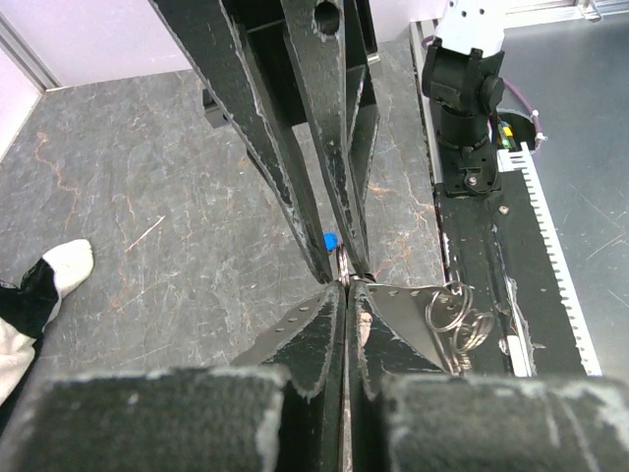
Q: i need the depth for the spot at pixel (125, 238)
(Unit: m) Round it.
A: 0.60
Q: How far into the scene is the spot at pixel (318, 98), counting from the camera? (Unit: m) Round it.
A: 0.13
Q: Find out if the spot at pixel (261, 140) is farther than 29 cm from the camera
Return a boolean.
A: false
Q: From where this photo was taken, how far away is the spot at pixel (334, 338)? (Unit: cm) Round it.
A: 9
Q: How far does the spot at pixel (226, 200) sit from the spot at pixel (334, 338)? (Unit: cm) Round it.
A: 53
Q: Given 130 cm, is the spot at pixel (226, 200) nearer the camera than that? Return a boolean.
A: true
